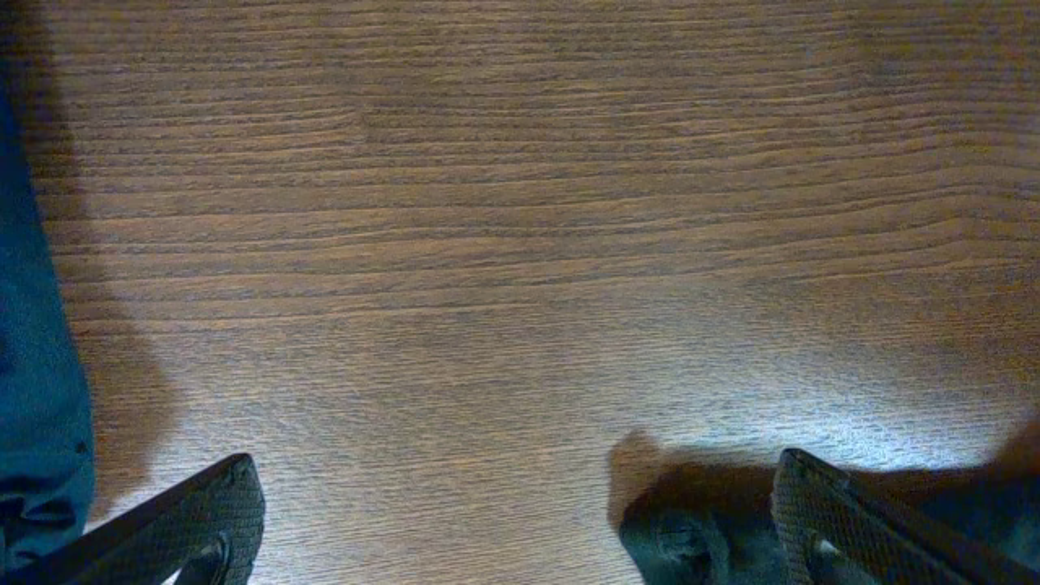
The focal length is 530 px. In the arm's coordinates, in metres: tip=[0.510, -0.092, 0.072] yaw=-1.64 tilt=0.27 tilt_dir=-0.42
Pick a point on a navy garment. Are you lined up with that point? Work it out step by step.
Navy garment: at (44, 397)
Going straight down, the gripper lands at: (496, 346)
Error right in the picture ≈ -0.127 m
Error up in the picture ≈ -0.007 m
Picture right, in the arm's axes = (cos(yaw), sin(yaw)) = (cos(-1.64), sin(-1.64)) = (-0.069, -0.998)
Picture up, in the arm's axes = (-sin(yaw), cos(yaw)) = (0.998, -0.069)
Move = error right × picture right + error up × picture up = -0.127 × (-0.069, -0.998) + (-0.007) × (0.998, -0.069) = (0.002, 0.127) m
New position = tip + move = (0.510, -0.092) + (0.002, 0.127) = (0.512, 0.035) m
Length of the move = √(0.002² + 0.127²) = 0.127 m
Lined up (within 0.02 m)? 0.127 ≥ 0.02, so no
